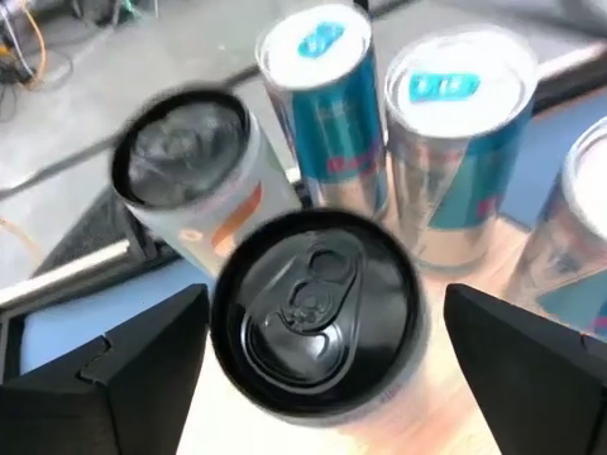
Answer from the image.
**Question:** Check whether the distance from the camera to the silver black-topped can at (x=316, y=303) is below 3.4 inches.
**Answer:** Nope

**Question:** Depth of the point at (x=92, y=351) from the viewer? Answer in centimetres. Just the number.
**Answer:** 6.7

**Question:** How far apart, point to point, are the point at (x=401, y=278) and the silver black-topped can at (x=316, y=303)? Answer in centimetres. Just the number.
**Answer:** 2.4

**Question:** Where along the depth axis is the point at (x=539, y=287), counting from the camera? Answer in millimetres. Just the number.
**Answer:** 167

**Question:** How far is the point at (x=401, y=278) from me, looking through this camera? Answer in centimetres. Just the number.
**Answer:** 11.1

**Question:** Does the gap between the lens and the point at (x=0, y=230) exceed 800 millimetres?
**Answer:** Yep

